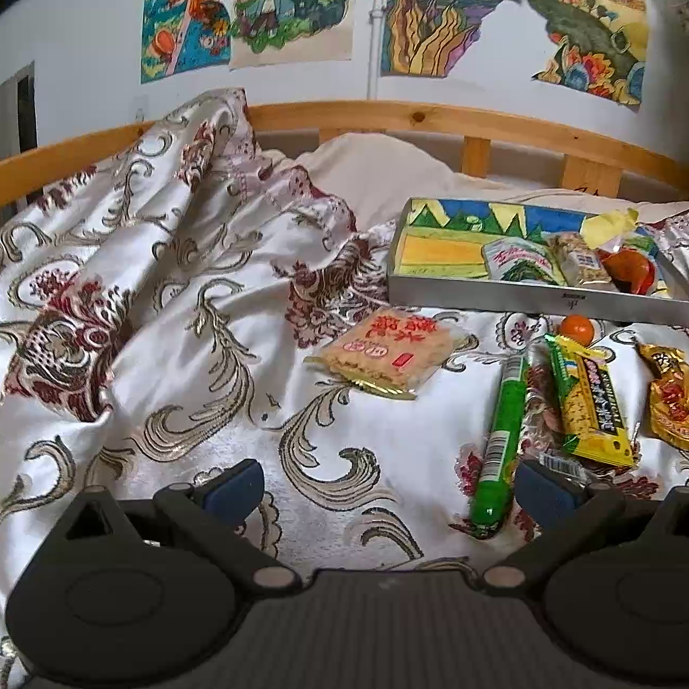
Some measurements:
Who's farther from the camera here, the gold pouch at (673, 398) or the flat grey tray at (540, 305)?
the flat grey tray
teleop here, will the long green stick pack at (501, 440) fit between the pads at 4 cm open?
yes
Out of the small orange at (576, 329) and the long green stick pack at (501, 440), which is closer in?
the long green stick pack
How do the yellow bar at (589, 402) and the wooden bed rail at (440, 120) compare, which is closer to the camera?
the yellow bar
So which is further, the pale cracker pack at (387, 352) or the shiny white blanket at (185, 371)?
the pale cracker pack
